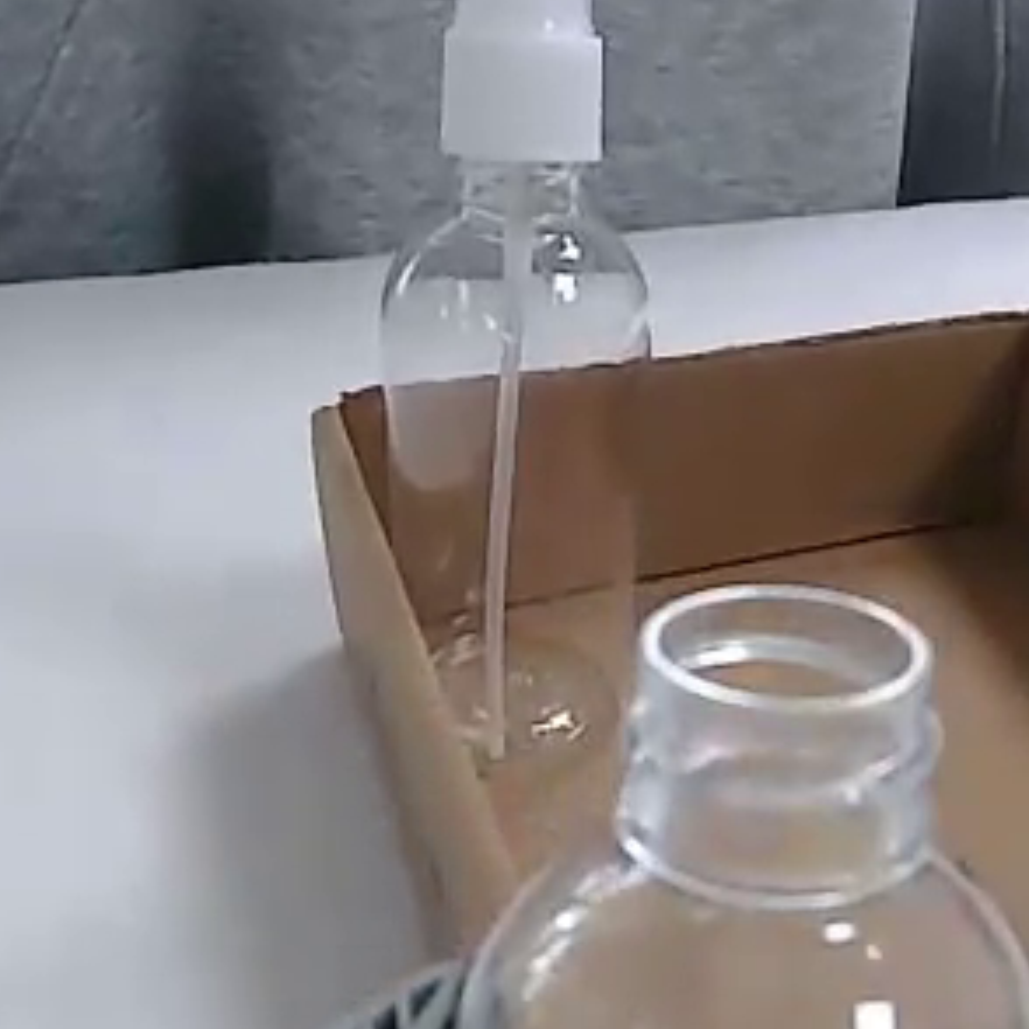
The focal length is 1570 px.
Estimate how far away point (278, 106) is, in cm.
46.2
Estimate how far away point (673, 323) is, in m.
0.464
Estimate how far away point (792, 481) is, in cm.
34.4
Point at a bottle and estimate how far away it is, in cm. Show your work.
Location: (519, 288)
Edge pixels: (383, 295), (645, 295)
Size in the image = 645 - 383 = 262 px
Physical size ≈ 4.1 cm
Distance from the camera = focal length · physical size / size in the image = 1570 · 4.1 / 262 = 24.6 cm
